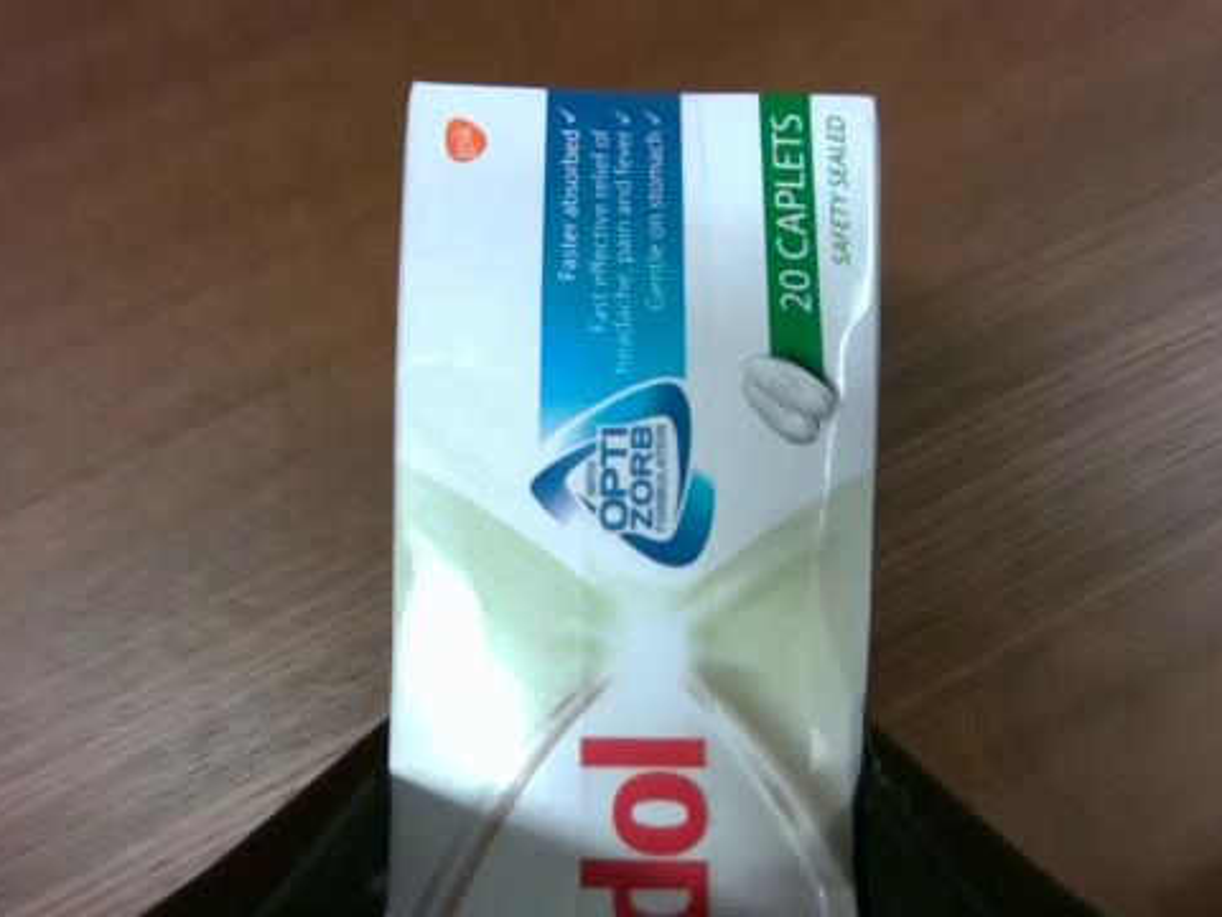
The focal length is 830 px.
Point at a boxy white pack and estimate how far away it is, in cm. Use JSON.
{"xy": [640, 276], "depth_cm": 8.2}
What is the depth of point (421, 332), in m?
0.082
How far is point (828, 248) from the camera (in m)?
0.084
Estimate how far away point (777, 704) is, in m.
0.078
